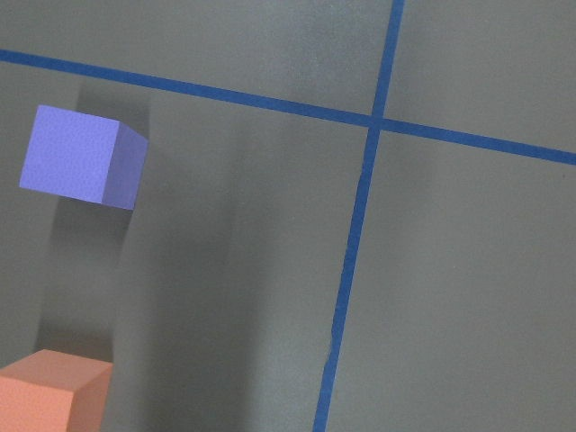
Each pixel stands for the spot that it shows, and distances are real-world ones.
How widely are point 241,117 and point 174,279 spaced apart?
14.8 cm

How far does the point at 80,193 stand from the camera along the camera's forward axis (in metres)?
0.291

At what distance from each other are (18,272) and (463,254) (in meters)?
0.374

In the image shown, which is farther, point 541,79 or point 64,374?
point 541,79

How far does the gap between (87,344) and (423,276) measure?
0.286 meters

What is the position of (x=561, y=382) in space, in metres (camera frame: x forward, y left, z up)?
(0.343, -0.227, -0.140)

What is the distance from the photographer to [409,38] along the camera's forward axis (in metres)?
0.357

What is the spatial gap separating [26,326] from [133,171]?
160 mm

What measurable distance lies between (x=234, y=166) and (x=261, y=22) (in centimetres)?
12.6

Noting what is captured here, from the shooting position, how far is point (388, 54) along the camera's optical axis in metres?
0.356

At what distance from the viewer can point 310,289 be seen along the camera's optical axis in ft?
1.139

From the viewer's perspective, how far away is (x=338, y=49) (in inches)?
14.05

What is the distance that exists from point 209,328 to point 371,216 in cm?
16.5

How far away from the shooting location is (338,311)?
0.346m

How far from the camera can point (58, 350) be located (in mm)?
345

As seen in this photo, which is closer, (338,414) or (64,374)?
(64,374)

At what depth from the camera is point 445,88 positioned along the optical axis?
1.164 ft

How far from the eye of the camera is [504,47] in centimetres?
35.6

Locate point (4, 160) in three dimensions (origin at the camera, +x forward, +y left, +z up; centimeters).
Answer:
(35.3, 24.3, 4.6)

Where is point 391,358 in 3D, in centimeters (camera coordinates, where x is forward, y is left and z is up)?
(34.5, -8.6, -12.0)
